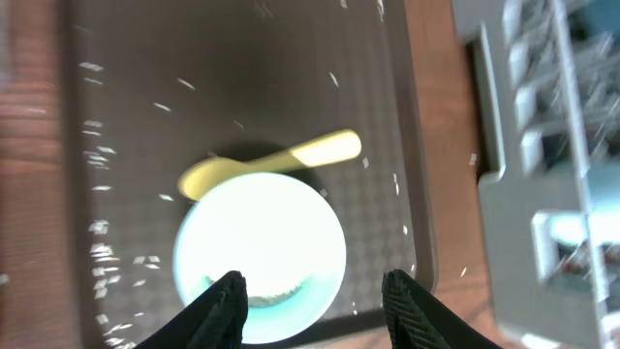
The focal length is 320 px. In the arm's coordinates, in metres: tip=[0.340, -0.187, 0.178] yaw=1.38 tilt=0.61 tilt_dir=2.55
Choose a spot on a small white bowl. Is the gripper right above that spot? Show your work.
Small white bowl: at (262, 229)
Where the gripper would land: (256, 235)
Error right in the picture ~ 0.005 m
Error up in the picture ~ 0.005 m
Picture right, in the arm's axes = (cos(yaw), sin(yaw)) = (cos(1.38), sin(1.38)) = (0.190, 0.982)
Picture up, in the arm's axes = (-sin(yaw), cos(yaw)) = (-0.982, 0.190)
Move = error right * picture right + error up * picture up = 0.005 * (0.190, 0.982) + 0.005 * (-0.982, 0.190) = (-0.004, 0.006) m
Target = tip + move = (0.340, -0.187) + (-0.004, 0.006) = (0.336, -0.181) m
Length of the move = sqrt((-0.004)**2 + 0.006**2) = 0.007 m
Lined up (within 0.02 m)? 0.007 < 0.02, so yes
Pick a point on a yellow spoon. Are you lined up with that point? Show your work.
Yellow spoon: at (334, 148)
Where the gripper would land: (256, 235)
Error right in the picture ~ 0.070 m
Error up in the picture ~ 0.078 m
Picture right, in the arm's axes = (cos(yaw), sin(yaw)) = (cos(1.38), sin(1.38)) = (0.190, 0.982)
Picture up, in the arm's axes = (-sin(yaw), cos(yaw)) = (-0.982, 0.190)
Move = error right * picture right + error up * picture up = 0.070 * (0.190, 0.982) + 0.078 * (-0.982, 0.190) = (-0.063, 0.084) m
Target = tip + move = (0.340, -0.187) + (-0.063, 0.084) = (0.277, -0.103) m
Length of the move = sqrt((-0.063)**2 + 0.084**2) = 0.105 m
Lined up (within 0.02 m)? 0.105 >= 0.02, so no
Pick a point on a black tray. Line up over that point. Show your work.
Black tray: at (292, 68)
Where the gripper would land: (256, 235)
Error right in the picture ~ 0.029 m
Error up in the picture ~ 0.151 m
Picture right, in the arm's axes = (cos(yaw), sin(yaw)) = (cos(1.38), sin(1.38)) = (0.190, 0.982)
Picture up, in the arm's axes = (-sin(yaw), cos(yaw)) = (-0.982, 0.190)
Move = error right * picture right + error up * picture up = 0.029 * (0.190, 0.982) + 0.151 * (-0.982, 0.190) = (-0.143, 0.057) m
Target = tip + move = (0.340, -0.187) + (-0.143, 0.057) = (0.197, -0.130) m
Length of the move = sqrt((-0.143)**2 + 0.057**2) = 0.154 m
Already lined up (within 0.02 m)? 0.154 >= 0.02, so no
